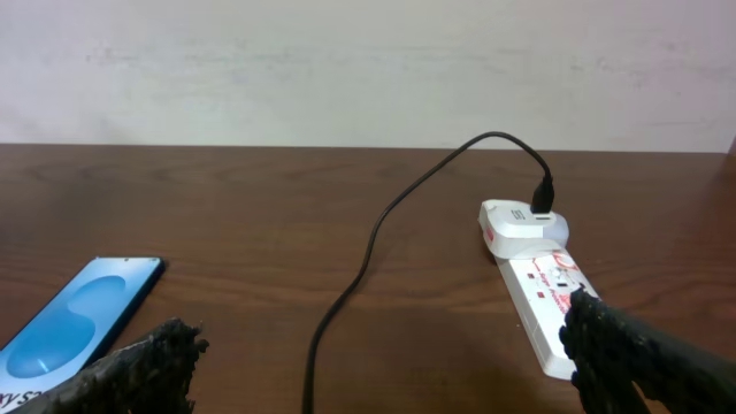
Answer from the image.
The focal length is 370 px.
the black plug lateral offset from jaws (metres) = 0.159 right
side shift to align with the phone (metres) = 0.228 left
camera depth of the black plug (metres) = 0.334
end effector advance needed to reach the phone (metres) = 0.141
